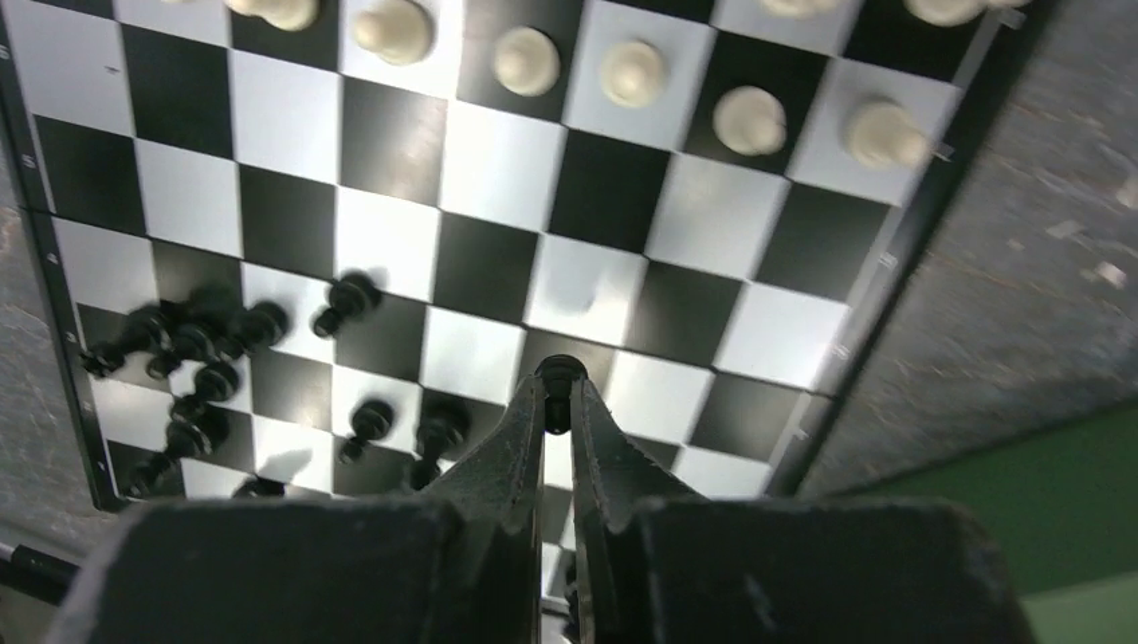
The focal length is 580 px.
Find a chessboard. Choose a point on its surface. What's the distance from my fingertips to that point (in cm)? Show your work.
Where the fingertips would meet: at (558, 391), depth ≈ 14.9 cm
Chessboard: at (630, 184), depth ≈ 16.4 cm
Ahead = object depth − fingertip depth = 16.4 − 14.9 = 1.5 cm
Right of the fingertips ≈ 2.0 cm
Down from the fingertips ≈ -5.7 cm
Total distance = √(ahead² + right² + down²) = √(1.5² + 2.0² + (-5.7)²) = 6.2 cm
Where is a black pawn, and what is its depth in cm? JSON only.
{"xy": [353, 294], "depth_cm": 18.3}
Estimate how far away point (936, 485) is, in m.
0.208
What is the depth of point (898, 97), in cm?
14.7
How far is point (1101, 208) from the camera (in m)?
0.170
